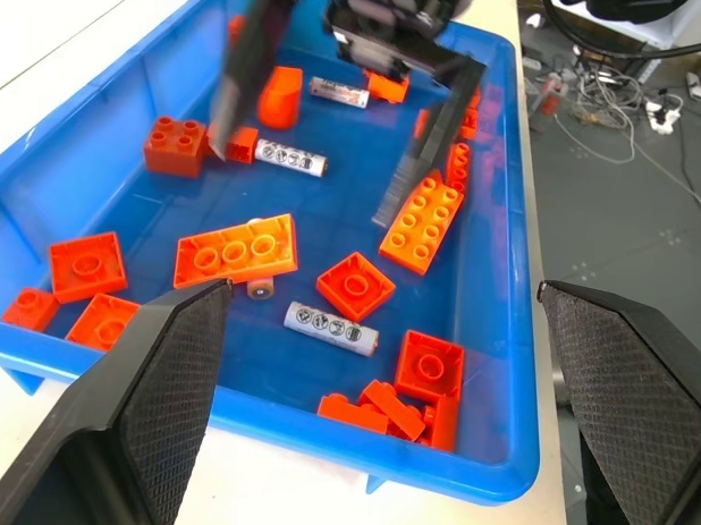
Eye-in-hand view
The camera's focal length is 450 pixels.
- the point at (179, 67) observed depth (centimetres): 28.5
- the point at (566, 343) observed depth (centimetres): 9.6
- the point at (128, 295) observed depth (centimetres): 21.7
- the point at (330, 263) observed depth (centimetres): 25.2
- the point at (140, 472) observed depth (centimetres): 6.0
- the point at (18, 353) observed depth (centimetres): 13.7
